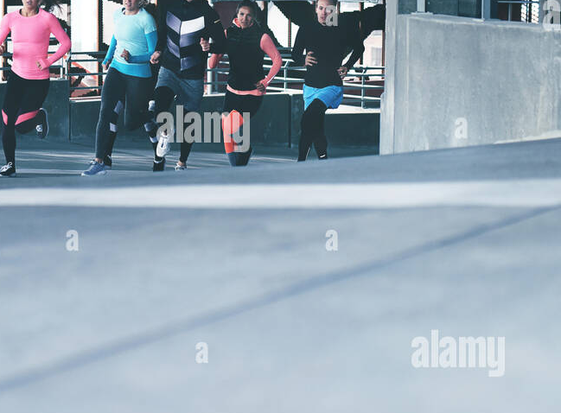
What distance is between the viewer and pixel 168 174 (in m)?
5.89

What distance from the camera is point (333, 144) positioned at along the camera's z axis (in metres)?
20.8

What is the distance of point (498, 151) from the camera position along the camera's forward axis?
5491 millimetres

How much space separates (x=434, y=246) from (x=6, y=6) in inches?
900

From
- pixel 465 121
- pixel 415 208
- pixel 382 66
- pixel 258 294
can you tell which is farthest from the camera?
pixel 382 66

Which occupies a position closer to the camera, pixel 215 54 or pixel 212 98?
pixel 215 54

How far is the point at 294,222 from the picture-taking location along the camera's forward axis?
13.0 ft

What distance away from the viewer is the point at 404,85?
10.3m

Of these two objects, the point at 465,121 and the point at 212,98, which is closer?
the point at 465,121

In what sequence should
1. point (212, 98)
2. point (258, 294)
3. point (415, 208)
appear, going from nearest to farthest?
point (258, 294)
point (415, 208)
point (212, 98)

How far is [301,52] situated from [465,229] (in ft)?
21.4

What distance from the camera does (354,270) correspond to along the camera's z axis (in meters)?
3.29

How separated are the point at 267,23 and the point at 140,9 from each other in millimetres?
19267

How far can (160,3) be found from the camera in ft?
85.7

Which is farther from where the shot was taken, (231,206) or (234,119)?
(234,119)

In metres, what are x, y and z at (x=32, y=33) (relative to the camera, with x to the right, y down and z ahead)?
(-1.90, -1.33, 9.12)

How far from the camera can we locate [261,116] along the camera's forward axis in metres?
20.9

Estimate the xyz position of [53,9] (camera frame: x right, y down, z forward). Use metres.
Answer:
(-4.50, -3.90, 23.60)

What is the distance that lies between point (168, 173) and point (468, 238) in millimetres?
2707

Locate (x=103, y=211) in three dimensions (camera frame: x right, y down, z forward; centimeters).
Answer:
(-64, 2, 435)

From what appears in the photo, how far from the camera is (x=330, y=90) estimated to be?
32.8ft

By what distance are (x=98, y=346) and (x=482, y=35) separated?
21.6ft

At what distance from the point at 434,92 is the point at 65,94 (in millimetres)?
9746
